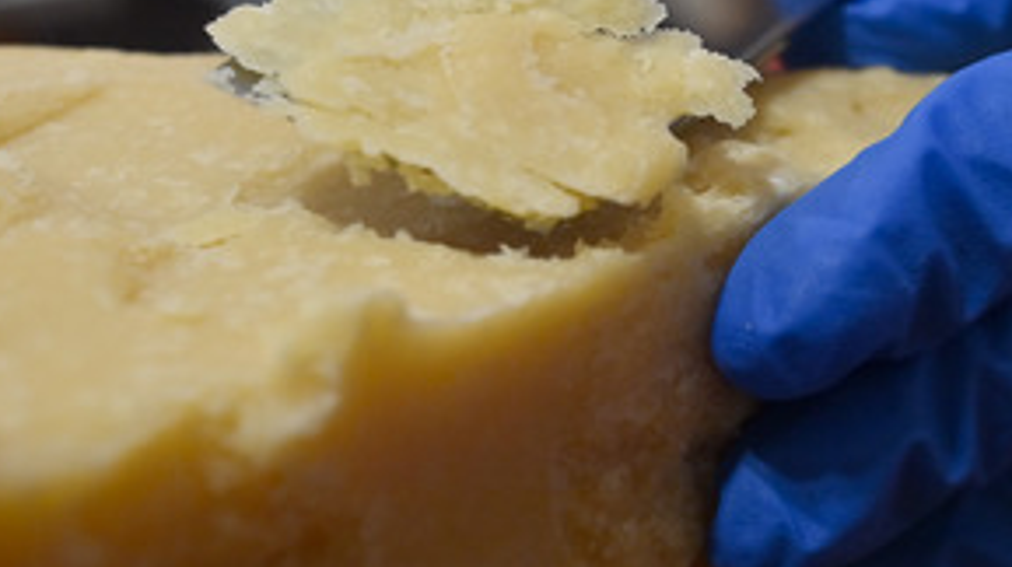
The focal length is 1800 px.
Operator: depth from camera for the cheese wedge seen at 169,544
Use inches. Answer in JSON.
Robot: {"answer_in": 7.4}
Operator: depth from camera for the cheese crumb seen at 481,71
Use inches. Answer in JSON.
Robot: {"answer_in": 8.4}
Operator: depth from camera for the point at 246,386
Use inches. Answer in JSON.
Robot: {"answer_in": 7.5}
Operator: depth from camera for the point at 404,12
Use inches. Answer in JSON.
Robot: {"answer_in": 8.8}
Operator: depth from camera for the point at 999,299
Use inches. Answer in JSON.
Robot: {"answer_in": 9.4}
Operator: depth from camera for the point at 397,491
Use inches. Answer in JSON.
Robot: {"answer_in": 8.1}
